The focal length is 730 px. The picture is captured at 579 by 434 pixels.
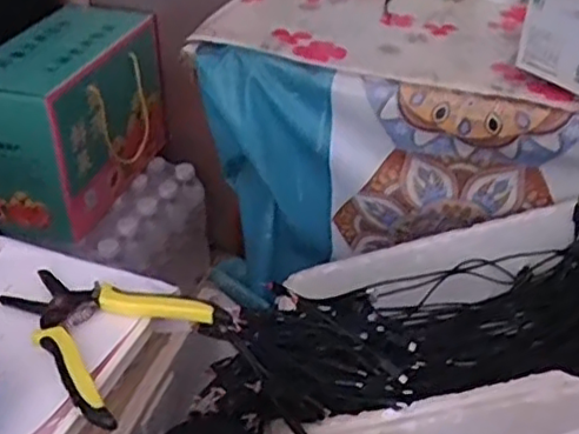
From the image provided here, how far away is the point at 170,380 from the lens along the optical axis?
0.949 metres

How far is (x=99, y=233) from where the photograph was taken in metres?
1.083

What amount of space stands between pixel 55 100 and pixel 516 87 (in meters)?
0.576

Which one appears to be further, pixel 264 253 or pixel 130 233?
pixel 130 233

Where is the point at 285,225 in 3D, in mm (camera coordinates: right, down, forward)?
(-5, 10, 931)

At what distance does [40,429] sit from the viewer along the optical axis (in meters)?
0.447

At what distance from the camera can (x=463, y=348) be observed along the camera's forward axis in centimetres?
70.2

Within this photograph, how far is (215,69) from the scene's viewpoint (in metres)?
0.857

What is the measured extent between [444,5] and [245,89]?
0.327m

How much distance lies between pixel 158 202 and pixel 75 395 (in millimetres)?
745

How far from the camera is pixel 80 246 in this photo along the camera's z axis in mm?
1050

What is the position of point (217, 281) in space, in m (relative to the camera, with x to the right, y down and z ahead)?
(-0.100, 0.089, 1.009)

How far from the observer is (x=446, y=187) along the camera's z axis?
87.6 cm

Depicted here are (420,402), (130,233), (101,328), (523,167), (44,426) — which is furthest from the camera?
(130,233)

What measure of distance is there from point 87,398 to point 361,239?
0.569m

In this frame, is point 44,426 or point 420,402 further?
point 420,402

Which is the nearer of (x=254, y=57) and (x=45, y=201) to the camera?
(x=254, y=57)

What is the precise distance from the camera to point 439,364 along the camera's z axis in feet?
2.256

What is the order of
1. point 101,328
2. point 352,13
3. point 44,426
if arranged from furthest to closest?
point 352,13
point 101,328
point 44,426

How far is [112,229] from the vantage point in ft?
3.716

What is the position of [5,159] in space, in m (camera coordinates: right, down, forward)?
(-0.388, -0.079, 0.997)

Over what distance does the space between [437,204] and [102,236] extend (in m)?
0.498
